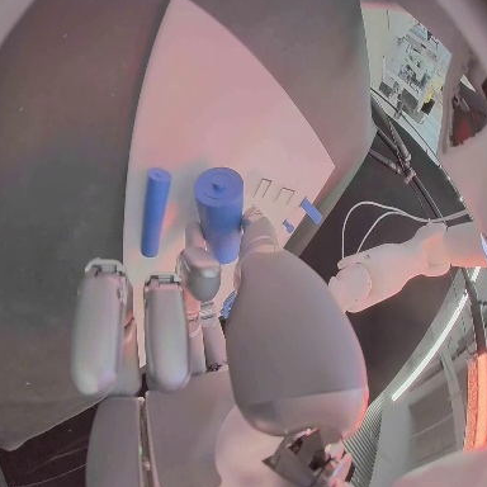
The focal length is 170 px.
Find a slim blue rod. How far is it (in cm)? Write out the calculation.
Pixel: (157, 212)
Endpoints: (150, 257), (160, 169)
Span in the image = √((160 − 150)² + (257 − 169)²) = 89 px
True span ≈ 4.9 cm
Depth = focal length × true span / span in the image = 170 × 4.9 / 89 = 9.4 cm
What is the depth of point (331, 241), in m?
0.726
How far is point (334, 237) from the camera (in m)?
0.717
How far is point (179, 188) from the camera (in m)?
0.113
